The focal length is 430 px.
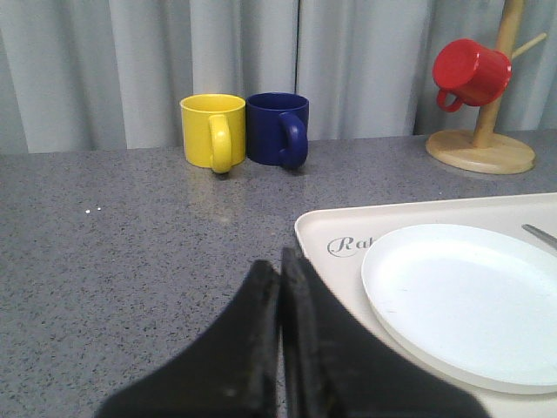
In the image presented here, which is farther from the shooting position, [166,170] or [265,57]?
[265,57]

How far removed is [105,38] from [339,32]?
1.079ft

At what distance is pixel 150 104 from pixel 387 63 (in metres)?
0.359

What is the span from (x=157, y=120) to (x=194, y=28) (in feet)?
0.471

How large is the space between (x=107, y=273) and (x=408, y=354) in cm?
26.0

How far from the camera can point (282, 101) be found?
63.2 cm

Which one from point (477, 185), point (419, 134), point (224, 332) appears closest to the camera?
point (224, 332)

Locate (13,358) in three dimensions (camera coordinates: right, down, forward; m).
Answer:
(-0.186, 0.118, 0.300)

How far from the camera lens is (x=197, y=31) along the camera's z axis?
590mm

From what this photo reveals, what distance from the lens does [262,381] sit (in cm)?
6.7

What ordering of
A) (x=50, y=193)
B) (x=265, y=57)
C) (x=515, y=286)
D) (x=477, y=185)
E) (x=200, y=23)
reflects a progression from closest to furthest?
(x=515, y=286) < (x=50, y=193) < (x=477, y=185) < (x=200, y=23) < (x=265, y=57)

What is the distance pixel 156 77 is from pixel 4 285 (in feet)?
1.145

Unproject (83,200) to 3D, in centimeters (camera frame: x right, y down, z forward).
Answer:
(-22.8, 1.3, 49.9)

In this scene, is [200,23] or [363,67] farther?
[363,67]

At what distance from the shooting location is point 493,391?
0.918 ft

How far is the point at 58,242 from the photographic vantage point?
0.424 meters

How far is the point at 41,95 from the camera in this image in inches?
23.21

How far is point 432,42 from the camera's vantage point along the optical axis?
658mm

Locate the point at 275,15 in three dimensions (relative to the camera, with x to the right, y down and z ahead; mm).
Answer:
(-5, -241, 593)

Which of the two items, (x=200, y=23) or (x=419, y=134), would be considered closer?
(x=200, y=23)

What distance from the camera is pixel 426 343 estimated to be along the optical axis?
31.4 cm

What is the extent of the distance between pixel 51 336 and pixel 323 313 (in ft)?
0.995

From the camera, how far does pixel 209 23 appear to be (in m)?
0.586
